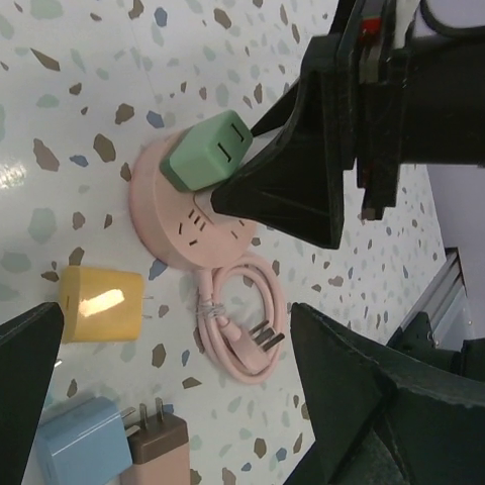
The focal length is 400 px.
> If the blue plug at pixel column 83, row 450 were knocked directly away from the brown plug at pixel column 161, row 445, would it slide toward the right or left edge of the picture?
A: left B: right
A: left
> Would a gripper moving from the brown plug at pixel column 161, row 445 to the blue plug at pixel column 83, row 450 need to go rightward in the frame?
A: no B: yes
A: no
